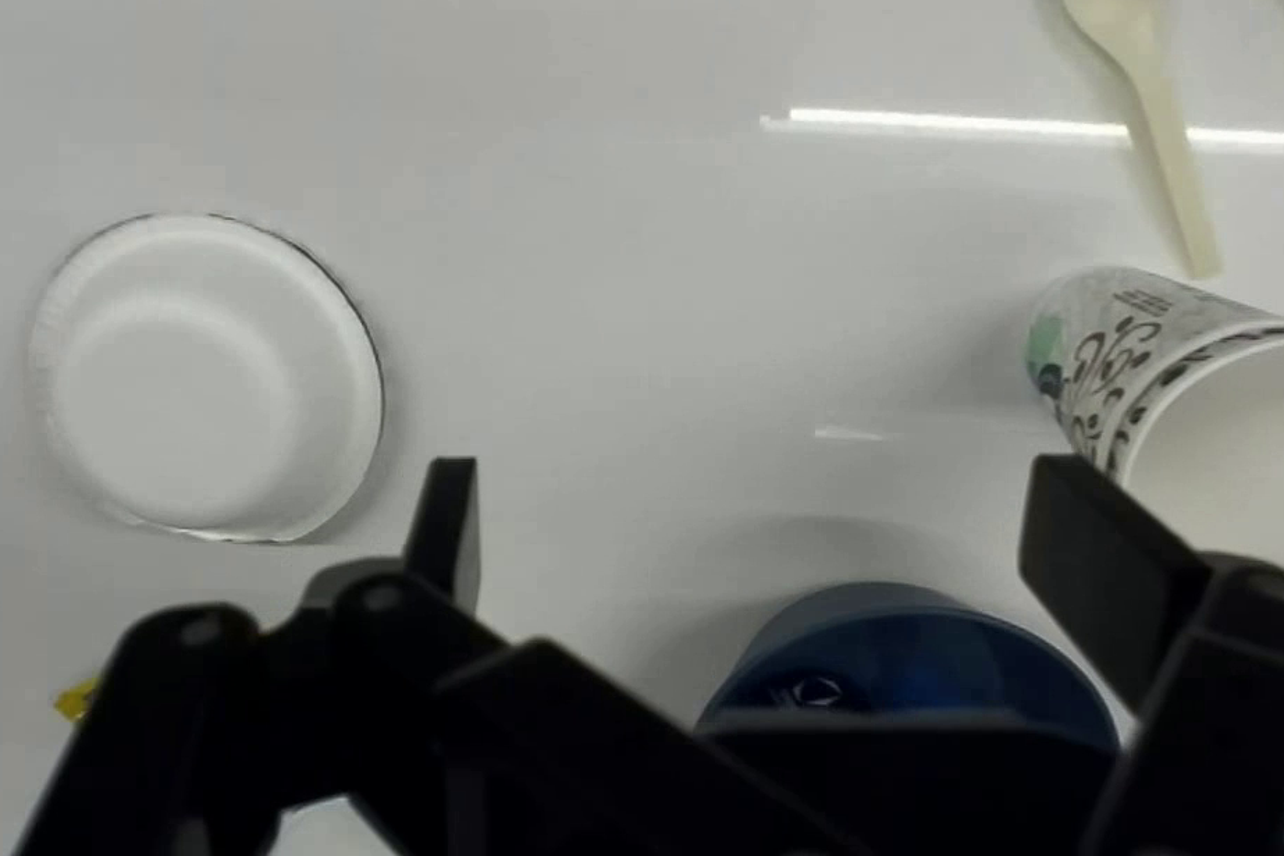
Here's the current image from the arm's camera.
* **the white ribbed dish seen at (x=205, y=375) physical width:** 159mm
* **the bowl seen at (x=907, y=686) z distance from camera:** 460mm
